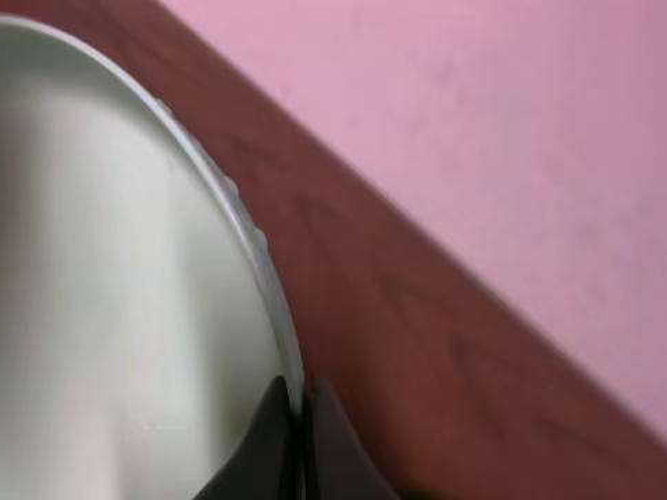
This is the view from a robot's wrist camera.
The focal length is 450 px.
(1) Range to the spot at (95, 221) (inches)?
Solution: 4.7 inches.
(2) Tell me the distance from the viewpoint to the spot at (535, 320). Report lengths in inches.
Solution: 19.7 inches.
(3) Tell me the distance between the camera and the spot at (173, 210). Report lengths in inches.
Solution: 4.5 inches.
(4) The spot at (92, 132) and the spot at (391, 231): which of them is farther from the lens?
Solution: The spot at (391, 231).
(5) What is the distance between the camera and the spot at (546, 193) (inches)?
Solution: 17.0 inches.
